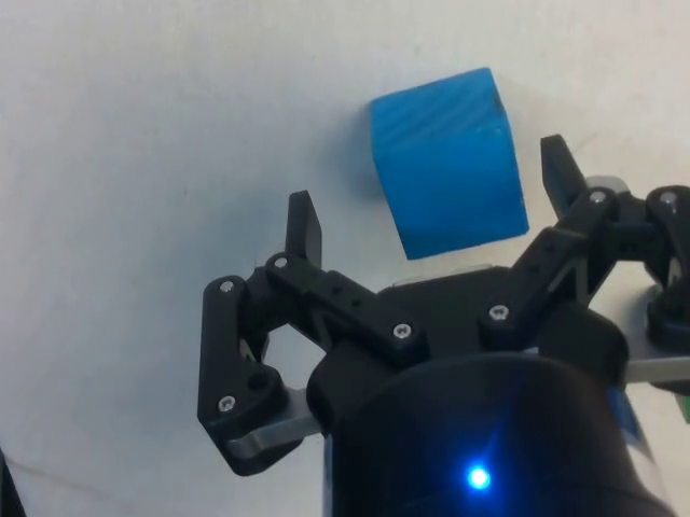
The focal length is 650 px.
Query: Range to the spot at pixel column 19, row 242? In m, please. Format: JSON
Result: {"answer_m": 0.332}
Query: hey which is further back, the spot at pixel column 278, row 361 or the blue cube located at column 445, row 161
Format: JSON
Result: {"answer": "spot at pixel column 278, row 361"}
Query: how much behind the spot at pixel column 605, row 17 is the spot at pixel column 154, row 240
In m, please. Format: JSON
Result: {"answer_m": 0.075}
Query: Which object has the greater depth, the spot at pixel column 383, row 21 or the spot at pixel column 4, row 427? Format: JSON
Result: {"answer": "spot at pixel column 4, row 427"}
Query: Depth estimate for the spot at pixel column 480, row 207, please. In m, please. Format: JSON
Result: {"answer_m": 0.244}
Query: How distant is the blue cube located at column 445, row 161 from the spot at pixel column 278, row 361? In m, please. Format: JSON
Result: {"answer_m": 0.184}
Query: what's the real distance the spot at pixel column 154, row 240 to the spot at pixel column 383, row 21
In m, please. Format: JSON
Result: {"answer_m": 0.154}
